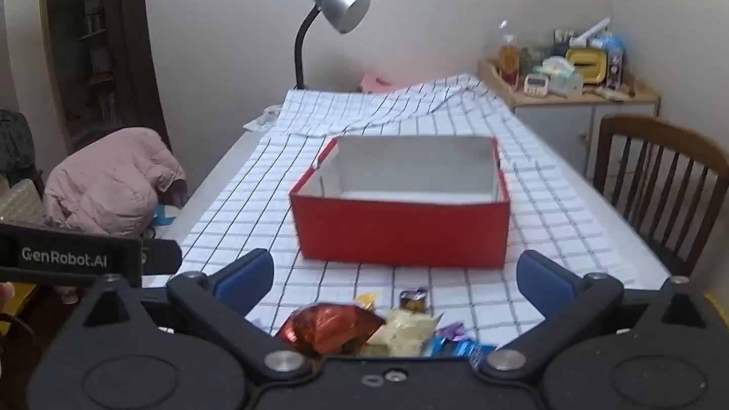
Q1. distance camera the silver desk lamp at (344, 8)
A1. 98.3 cm

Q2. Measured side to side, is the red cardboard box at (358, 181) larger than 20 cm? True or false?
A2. true

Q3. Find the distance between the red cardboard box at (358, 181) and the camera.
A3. 69.6 cm

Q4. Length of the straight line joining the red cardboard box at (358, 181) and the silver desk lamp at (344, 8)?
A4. 55.3 cm

